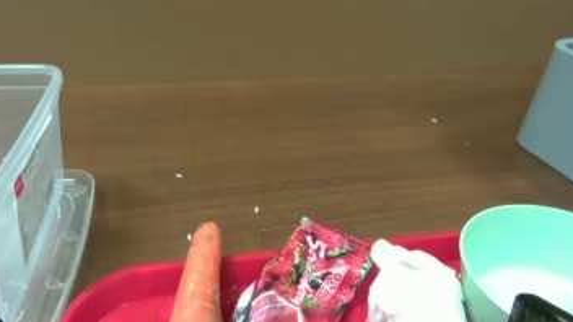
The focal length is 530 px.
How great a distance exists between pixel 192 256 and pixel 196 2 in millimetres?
347

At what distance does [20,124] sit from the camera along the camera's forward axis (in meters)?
0.383

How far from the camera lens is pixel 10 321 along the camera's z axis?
281 mm

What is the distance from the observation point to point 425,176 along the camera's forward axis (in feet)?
1.542

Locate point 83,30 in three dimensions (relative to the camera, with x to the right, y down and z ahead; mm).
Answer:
(-222, -143, 557)

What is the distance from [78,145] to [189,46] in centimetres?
18.5

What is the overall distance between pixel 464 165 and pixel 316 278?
22.7cm

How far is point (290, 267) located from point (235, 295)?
3.8 cm

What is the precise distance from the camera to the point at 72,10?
21.38 inches

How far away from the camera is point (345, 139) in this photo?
20.40 inches

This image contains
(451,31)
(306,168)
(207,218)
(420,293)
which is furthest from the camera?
(451,31)

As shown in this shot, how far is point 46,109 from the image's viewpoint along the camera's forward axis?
31.8 cm

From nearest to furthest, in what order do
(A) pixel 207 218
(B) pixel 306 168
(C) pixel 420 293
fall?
(C) pixel 420 293 < (A) pixel 207 218 < (B) pixel 306 168

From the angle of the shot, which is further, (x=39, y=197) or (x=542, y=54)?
(x=542, y=54)

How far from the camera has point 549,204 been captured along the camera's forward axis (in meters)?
0.447

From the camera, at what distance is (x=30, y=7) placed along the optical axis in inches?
20.95

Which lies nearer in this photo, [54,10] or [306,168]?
[306,168]

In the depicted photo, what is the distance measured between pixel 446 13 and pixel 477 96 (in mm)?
111

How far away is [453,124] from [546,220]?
22.1cm

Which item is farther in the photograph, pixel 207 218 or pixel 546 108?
pixel 546 108

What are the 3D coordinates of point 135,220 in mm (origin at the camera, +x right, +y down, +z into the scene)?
(-113, 44, 391)

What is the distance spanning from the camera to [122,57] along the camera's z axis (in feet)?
1.917

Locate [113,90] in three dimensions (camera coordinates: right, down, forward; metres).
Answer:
(-0.195, -0.080, 0.580)
